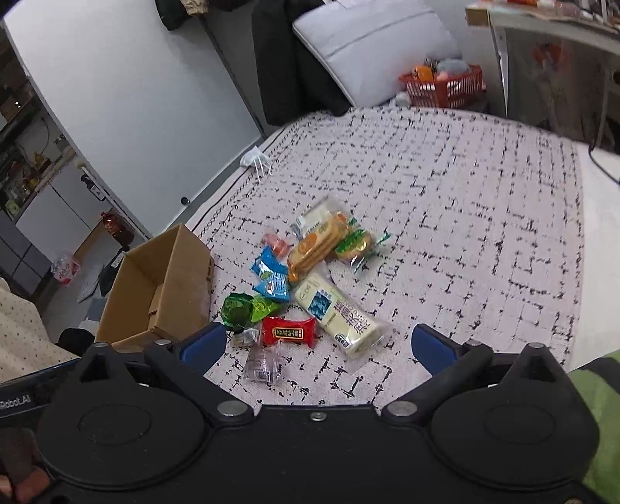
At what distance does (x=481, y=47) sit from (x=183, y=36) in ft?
4.805

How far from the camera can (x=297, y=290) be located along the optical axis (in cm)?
36.7

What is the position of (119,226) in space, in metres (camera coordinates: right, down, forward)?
(-1.292, -0.188, 1.551)

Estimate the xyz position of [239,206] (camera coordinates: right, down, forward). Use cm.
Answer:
(-15.3, -9.4, 54.4)

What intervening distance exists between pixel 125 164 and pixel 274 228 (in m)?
1.171

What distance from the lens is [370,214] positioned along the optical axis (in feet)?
1.306

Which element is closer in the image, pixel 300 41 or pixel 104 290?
pixel 300 41

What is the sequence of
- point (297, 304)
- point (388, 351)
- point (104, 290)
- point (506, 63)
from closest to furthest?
1. point (388, 351)
2. point (297, 304)
3. point (506, 63)
4. point (104, 290)

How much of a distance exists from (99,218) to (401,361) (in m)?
2.678

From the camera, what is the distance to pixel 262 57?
58.7cm

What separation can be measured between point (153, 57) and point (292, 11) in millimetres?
1031

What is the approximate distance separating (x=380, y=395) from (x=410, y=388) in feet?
0.094

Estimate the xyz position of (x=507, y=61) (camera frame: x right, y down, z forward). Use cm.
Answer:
(56.1, -57.5, 56.9)

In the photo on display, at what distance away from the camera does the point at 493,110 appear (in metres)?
0.535

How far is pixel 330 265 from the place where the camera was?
370 mm

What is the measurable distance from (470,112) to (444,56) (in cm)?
26.9

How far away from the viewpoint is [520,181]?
327mm

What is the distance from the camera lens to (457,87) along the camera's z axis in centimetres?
48.1

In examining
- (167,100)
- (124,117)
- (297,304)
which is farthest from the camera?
(167,100)

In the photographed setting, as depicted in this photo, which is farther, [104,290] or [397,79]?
[104,290]

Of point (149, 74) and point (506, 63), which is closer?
point (506, 63)

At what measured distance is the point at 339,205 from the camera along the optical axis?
16.33 inches

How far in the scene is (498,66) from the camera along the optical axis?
1.294ft
